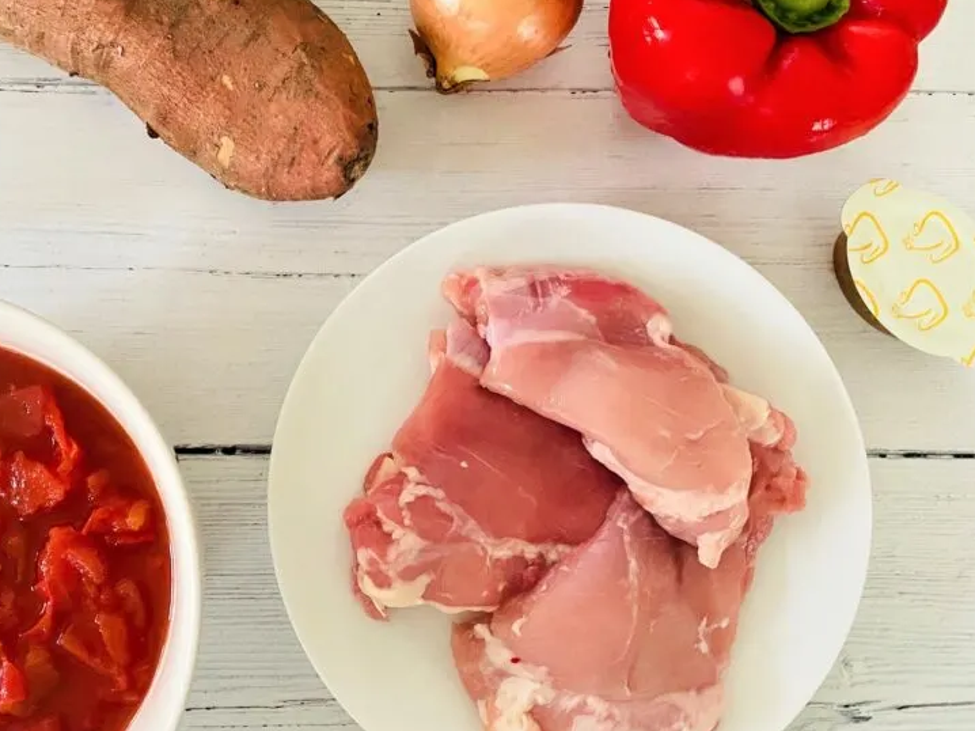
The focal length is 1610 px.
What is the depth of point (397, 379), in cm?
53.0
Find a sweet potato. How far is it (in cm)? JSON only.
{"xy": [158, 33], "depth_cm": 51.6}
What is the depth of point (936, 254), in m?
0.541
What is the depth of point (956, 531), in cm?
55.1
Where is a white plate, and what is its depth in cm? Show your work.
Position in the image: (416, 642)
Opposite edges: (269, 521), (865, 480)
Span in pixels = √((865 - 269)² + (521 - 480)²) = 597 px
Actual span ≈ 19.3 cm
Depth = focal length · actual span / span in pixels = 1610 · 19.3 / 597 = 52.0 cm
